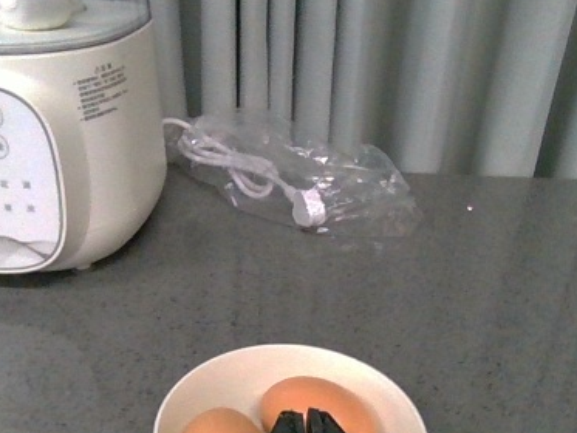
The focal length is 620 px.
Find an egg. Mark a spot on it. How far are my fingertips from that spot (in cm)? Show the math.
Where the fingertips would meet: pixel (288, 429), depth ≈ 10.0 cm
Egg: pixel (302, 392), depth ≈ 29.7 cm
Ahead = object depth - fingertip depth = 29.7 - 10.0 = 19.7 cm
Right of the fingertips ≈ 2.2 cm
Down from the fingertips ≈ 2.6 cm
Distance = √(ahead² + right² + down²) = √(19.7² + 2.2² + 2.6²) = 20.0 cm
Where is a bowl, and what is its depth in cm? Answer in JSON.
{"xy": [232, 379], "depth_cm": 31.0}
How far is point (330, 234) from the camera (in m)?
0.533
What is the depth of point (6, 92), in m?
0.362
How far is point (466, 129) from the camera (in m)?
0.655
